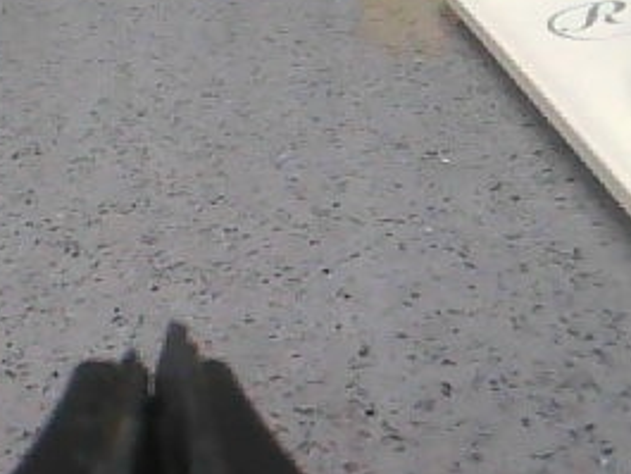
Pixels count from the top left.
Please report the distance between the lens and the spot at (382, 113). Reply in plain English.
Roughly 36 centimetres from the viewpoint.
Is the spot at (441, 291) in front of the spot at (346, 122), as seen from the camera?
yes
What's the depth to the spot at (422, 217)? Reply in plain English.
That's 30 centimetres.
